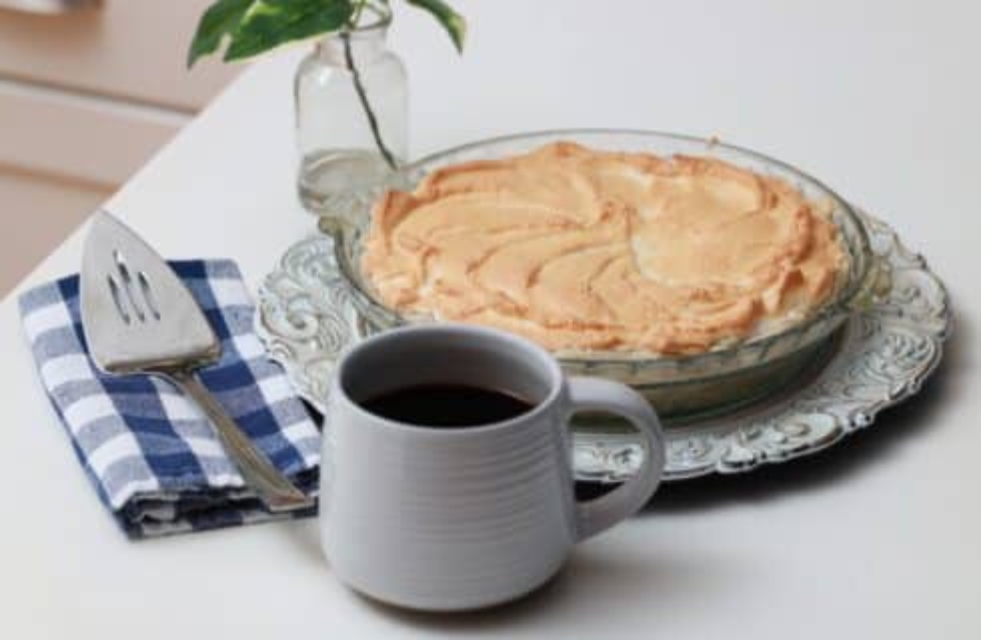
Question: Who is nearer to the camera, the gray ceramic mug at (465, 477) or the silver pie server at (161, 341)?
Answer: gray ceramic mug

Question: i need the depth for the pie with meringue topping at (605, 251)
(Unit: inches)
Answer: 50.8

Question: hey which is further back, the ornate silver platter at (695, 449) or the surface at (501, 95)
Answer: surface at (501, 95)

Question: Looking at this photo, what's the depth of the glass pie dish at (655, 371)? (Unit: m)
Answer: 1.201

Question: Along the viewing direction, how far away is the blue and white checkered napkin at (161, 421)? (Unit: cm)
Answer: 122.4

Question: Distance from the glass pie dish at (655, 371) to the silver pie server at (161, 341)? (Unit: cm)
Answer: 22.2

